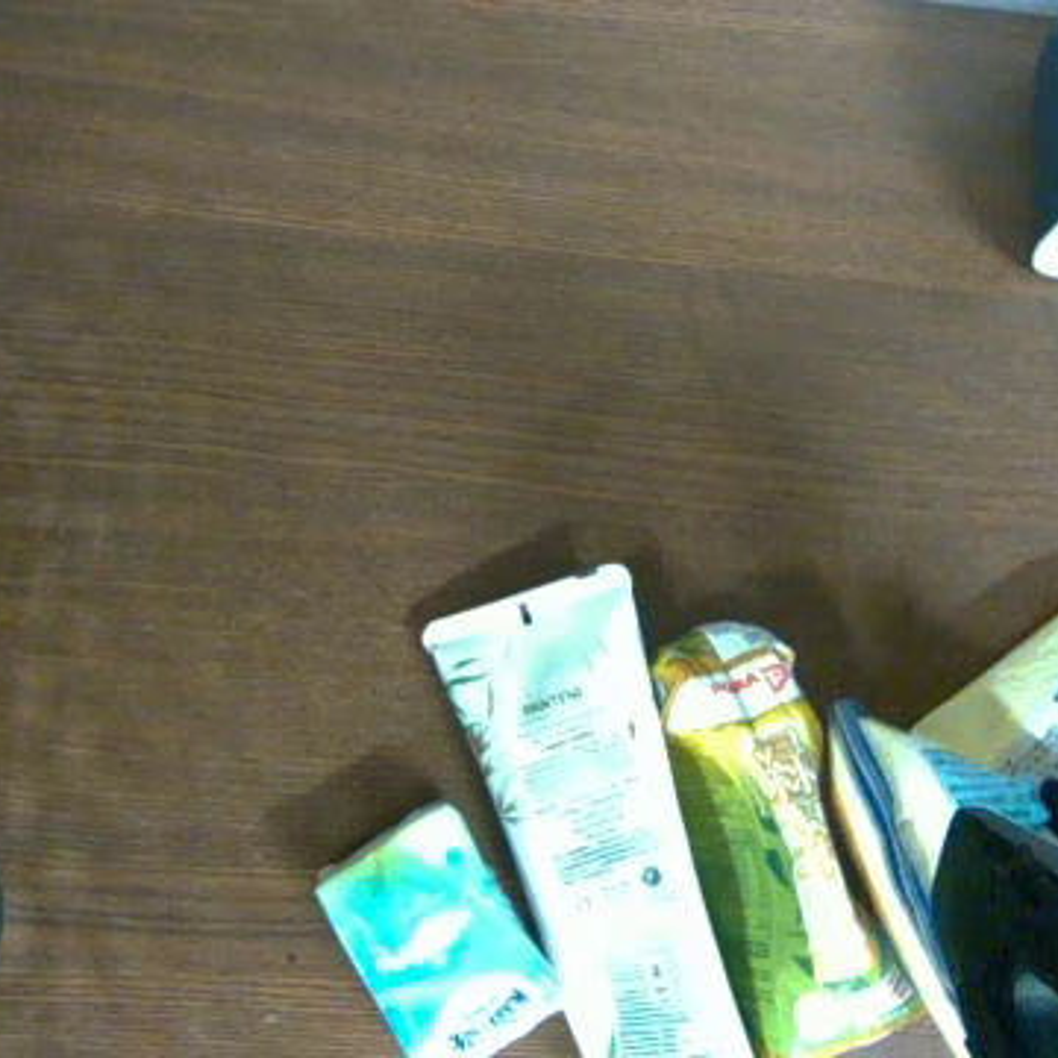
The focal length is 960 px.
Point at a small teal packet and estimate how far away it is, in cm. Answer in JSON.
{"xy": [454, 968], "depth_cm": 30.5}
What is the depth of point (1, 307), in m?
0.37
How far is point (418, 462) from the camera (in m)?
0.37
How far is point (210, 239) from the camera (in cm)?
38.6
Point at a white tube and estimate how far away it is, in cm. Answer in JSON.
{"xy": [539, 656], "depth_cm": 33.7}
